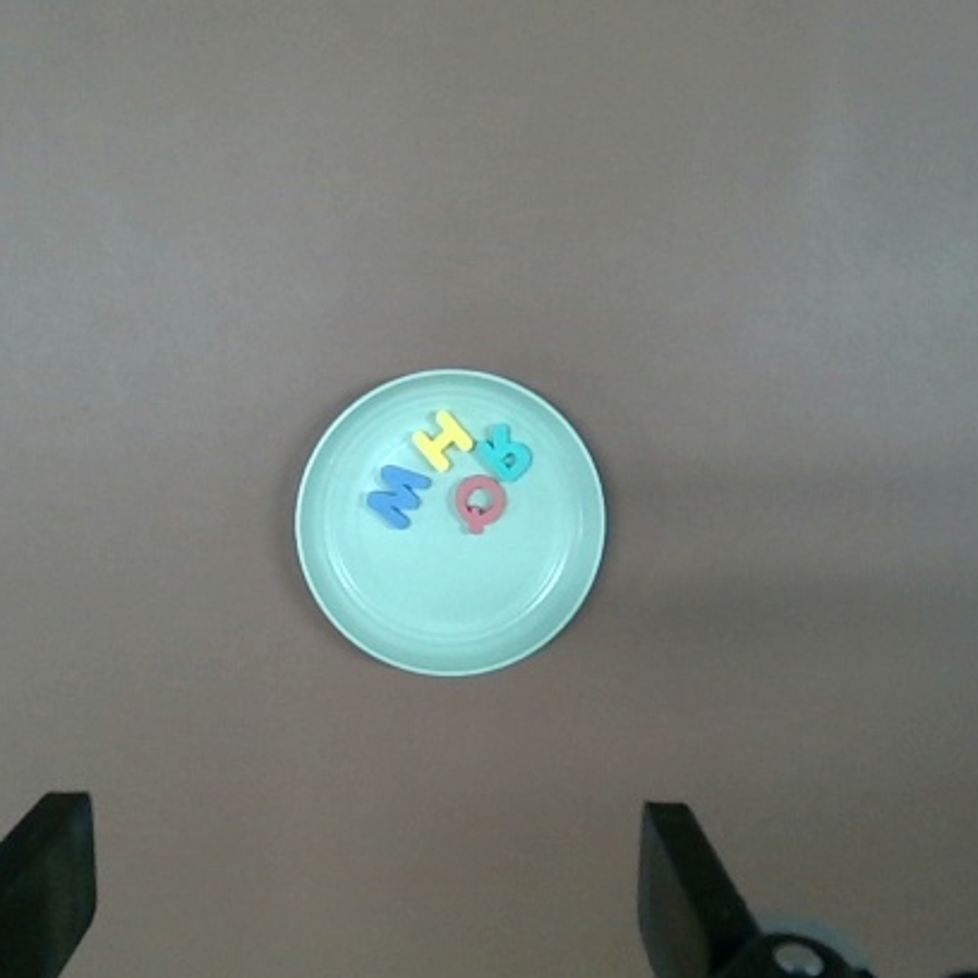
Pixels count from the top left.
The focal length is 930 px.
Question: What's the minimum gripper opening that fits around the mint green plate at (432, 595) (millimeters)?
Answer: 200mm

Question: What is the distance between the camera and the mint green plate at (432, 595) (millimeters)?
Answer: 625mm

